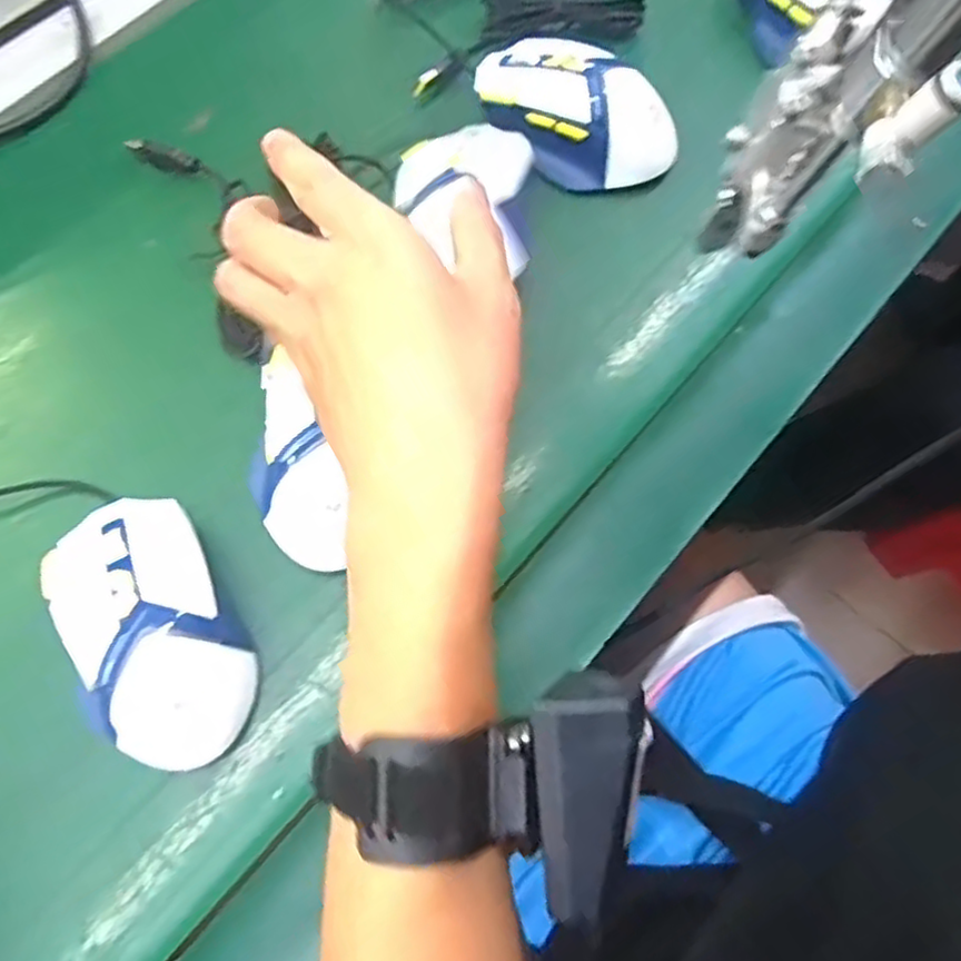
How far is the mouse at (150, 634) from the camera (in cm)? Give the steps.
Opposite edges: (89, 514), (212, 762)
Physical span ≈ 12.2 cm
Span in pixels = √((212 − 89)² + (762 − 514)²) = 277 px
Focal length ≈ 760 px
Distance = focal length × physical span ÷ span in pixels = 760 × 12.2 ÷ 277 = 33.5 cm
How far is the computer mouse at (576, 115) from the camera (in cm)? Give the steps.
Opposite edges: (484, 115), (671, 115)
Physical span ≈ 10.5 cm
Span in pixels = 671 − 484 = 187 px
Distance = focal length × physical span ÷ span in pixels = 760 × 10.5 ÷ 187 = 42.7 cm
